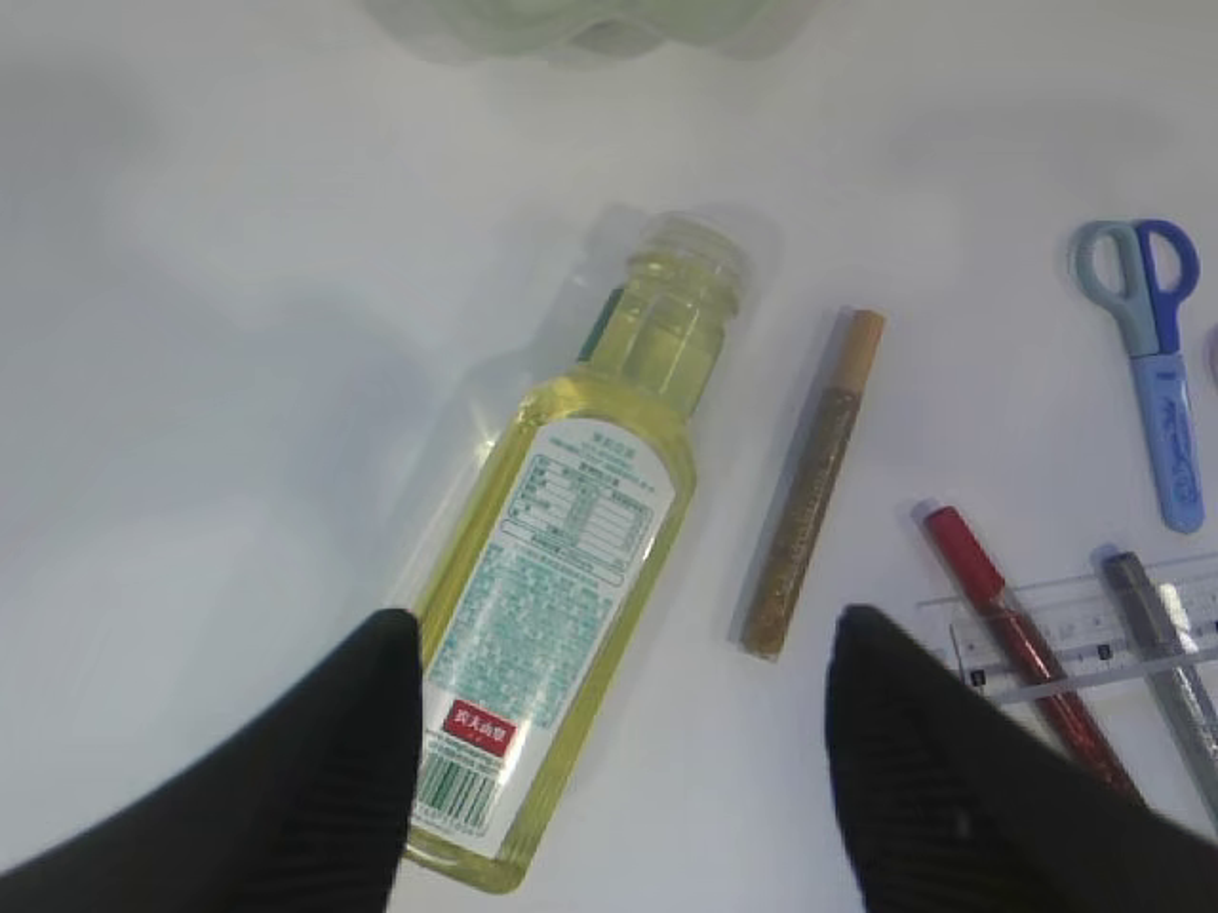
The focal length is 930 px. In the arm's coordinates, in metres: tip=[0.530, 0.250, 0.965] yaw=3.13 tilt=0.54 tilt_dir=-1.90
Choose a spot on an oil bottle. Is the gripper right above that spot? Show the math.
Oil bottle: pixel (573, 609)
Where the gripper would land: (528, 612)
Offset right in the image ≈ 0.012 m
Offset up in the image ≈ 0.000 m
Image right, in the arm's axes = (cos(yaw), sin(yaw)) = (cos(3.13), sin(3.13)) = (-1.000, 0.012)
Image up, in the arm's axes = (-sin(yaw), cos(yaw)) = (-0.012, -1.000)
Move = offset right × image right + offset up × image up = 0.012 × (-1.000, 0.012) + 0.000 × (-0.012, -1.000) = (-0.012, 0.000) m
Target = tip + move = (0.530, 0.250) + (-0.012, 0.000) = (0.518, 0.250) m
Distance to move = √((-0.012)² + 0.000²) = 0.012 m
Lined up (within 0.02 m)? 0.012 < 0.02, so yes
